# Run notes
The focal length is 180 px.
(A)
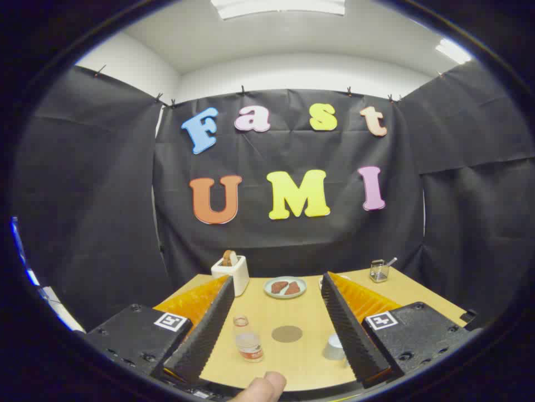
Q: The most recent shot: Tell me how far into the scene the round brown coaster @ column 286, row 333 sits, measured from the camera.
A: 42.1 cm
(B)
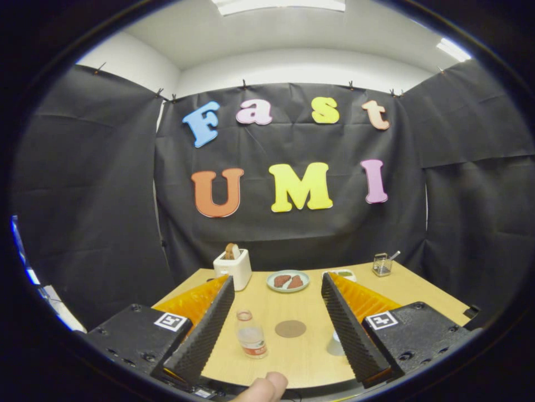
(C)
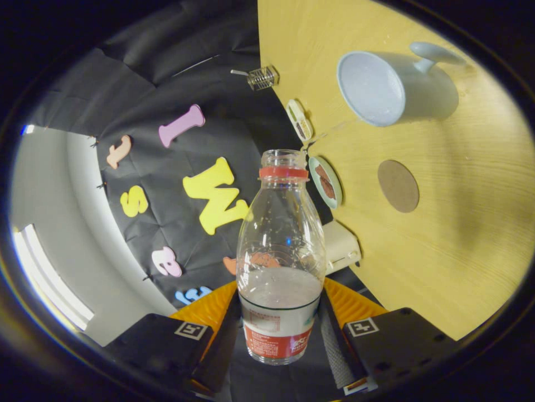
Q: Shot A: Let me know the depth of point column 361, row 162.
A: 103.9 cm
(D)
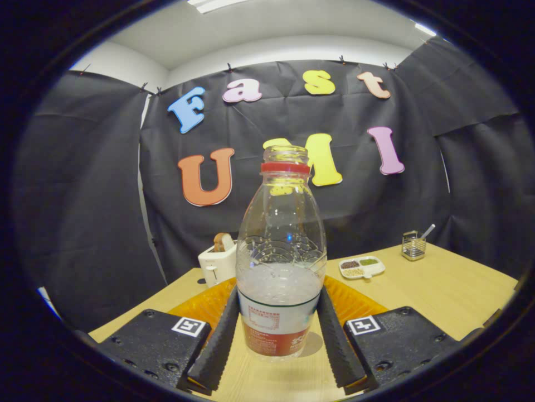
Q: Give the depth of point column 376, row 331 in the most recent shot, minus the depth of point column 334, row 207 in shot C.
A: -50.8 cm
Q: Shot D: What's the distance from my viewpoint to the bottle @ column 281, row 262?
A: 9.3 cm
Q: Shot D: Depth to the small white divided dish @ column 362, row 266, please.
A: 54.4 cm
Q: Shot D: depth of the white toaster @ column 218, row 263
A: 52.5 cm
